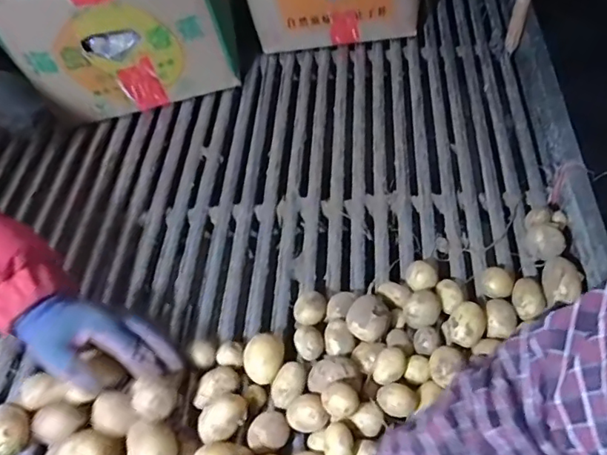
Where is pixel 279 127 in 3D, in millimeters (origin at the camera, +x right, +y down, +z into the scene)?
(-31, -152, 813)

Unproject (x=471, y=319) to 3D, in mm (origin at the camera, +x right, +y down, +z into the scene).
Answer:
(180, 98, 525)

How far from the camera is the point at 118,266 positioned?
69.9 centimetres

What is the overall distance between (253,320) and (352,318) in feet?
0.418

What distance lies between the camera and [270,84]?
2.861ft

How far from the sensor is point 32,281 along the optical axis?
1.876 feet

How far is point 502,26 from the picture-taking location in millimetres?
853

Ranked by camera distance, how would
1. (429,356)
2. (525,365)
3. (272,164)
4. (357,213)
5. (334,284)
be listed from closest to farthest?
(525,365), (429,356), (334,284), (357,213), (272,164)

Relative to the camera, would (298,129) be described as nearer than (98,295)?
No

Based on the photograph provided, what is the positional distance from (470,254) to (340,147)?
0.846 feet

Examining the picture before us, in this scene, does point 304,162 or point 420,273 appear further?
point 304,162

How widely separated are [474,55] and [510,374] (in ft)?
2.237

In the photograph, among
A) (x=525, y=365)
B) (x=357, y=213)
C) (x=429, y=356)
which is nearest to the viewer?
(x=525, y=365)

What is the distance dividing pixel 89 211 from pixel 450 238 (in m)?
0.502

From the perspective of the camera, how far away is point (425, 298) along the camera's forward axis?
1.831 feet

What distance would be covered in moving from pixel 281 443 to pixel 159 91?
0.569 meters

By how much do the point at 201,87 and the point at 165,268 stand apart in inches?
12.25

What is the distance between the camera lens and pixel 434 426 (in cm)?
32.5

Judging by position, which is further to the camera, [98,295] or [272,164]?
[272,164]

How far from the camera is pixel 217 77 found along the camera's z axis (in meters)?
0.845

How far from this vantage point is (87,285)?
2.247 ft

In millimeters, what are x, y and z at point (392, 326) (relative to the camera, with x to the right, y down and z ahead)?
(102, 113, 574)

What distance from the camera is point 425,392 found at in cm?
50.8
